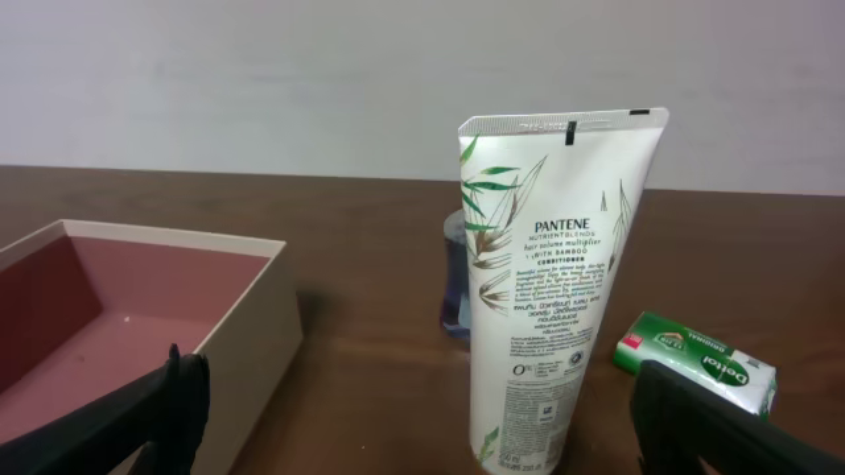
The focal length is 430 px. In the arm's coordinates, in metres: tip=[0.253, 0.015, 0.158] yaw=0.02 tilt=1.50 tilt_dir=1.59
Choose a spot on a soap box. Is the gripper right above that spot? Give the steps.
Soap box: at (734, 375)
Going straight down, the gripper lands: below the picture
Error right in the picture ≈ 0.197 m
Error up in the picture ≈ 0.131 m
Picture right, in the arm's axes = (cos(yaw), sin(yaw)) = (cos(0.02), sin(0.02)) = (1.000, 0.020)
Picture up, in the arm's axes = (-sin(yaw), cos(yaw)) = (-0.020, 1.000)
Move = error right × picture right + error up × picture up = 0.197 × (1.000, 0.020) + 0.131 × (-0.020, 1.000) = (0.194, 0.135) m
Target = tip + move = (0.253, 0.015) + (0.194, 0.135) = (0.447, 0.150) m
Length of the move = √(0.194² + 0.135²) = 0.236 m
Lined up (within 0.02 m)? 0.236 ≥ 0.02, so no
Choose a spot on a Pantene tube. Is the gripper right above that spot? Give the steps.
Pantene tube: at (556, 165)
Going straight down, the gripper lands: below the picture
Error right in the picture ≈ 0.049 m
Error up in the picture ≈ 0.078 m
Picture right, in the arm's axes = (cos(yaw), sin(yaw)) = (cos(0.02), sin(0.02)) = (1.000, 0.020)
Picture up, in the arm's axes = (-sin(yaw), cos(yaw)) = (-0.020, 1.000)
Move = error right × picture right + error up × picture up = 0.049 × (1.000, 0.020) + 0.078 × (-0.020, 1.000) = (0.047, 0.079) m
Target = tip + move = (0.253, 0.015) + (0.047, 0.079) = (0.300, 0.094) m
Length of the move = √(0.047² + 0.079²) = 0.092 m
Lined up (within 0.02 m)? 0.092 ≥ 0.02, so no
